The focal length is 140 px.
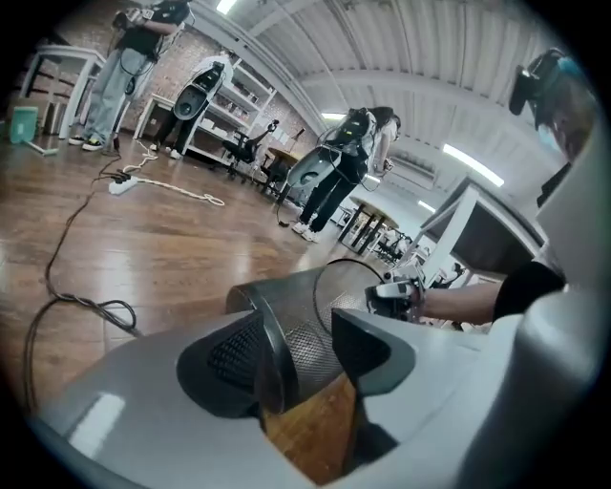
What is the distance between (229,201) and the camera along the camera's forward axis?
100.3cm

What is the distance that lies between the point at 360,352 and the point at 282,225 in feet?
3.722

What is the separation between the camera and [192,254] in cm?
37.0

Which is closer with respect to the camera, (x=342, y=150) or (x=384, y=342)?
(x=384, y=342)

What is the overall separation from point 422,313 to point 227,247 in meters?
0.638

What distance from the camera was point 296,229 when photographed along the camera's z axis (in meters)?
1.206

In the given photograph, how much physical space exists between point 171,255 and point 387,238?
3896 millimetres

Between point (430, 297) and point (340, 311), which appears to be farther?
point (430, 297)

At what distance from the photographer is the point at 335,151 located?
0.792 meters

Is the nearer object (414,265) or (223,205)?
(414,265)

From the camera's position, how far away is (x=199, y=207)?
0.638 m

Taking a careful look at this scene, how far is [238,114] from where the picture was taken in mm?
2144

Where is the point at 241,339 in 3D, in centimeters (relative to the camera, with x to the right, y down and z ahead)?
(-3.1, 4.9, 6.1)

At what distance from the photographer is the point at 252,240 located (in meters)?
0.672

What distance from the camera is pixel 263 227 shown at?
2.986ft

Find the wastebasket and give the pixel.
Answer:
[286, 329]

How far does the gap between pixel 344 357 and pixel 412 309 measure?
0.990 feet

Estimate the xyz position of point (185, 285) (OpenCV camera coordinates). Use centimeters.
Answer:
(-27.5, 10.1, 27.9)
